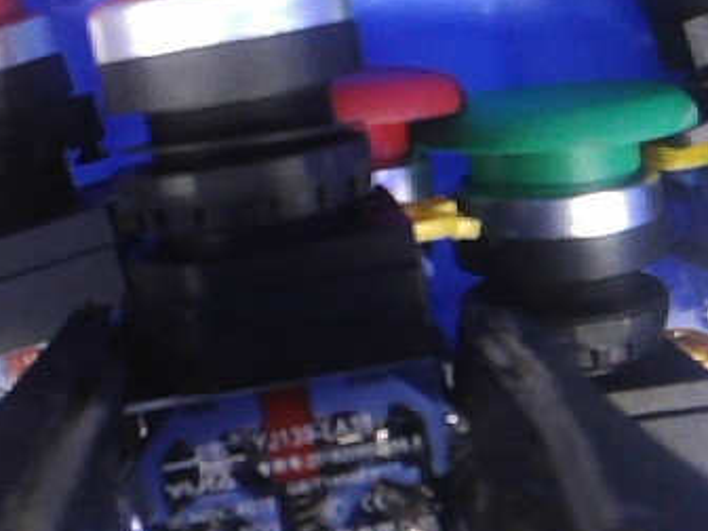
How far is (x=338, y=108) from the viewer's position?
124 millimetres

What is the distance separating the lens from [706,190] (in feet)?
0.486

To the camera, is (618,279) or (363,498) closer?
(363,498)

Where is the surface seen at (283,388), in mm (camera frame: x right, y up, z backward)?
(-7, -12, -107)

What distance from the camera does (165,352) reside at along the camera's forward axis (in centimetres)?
10.7

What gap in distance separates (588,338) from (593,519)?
2.45 inches

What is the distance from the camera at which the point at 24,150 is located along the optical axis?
0.129m

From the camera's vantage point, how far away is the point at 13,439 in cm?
8.6

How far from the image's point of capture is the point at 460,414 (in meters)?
0.114

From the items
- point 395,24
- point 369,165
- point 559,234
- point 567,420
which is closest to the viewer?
point 567,420

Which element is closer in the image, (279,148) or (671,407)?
(279,148)

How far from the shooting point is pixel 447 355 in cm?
12.0

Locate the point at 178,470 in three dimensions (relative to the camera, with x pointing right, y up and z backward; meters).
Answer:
(-0.018, -0.021, -0.108)

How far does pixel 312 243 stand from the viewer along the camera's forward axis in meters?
0.104

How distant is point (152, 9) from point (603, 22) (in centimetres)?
8.8

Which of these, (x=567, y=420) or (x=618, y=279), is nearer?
(x=567, y=420)

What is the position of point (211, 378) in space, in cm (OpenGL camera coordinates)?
(-1.4, -1.1, -10.5)

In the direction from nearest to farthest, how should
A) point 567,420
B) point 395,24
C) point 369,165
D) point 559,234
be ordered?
point 567,420
point 369,165
point 559,234
point 395,24

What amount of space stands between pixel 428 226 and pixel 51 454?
56 mm

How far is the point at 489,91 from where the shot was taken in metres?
0.150

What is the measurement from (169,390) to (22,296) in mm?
35

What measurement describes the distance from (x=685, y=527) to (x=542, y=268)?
65mm

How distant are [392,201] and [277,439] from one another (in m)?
0.028
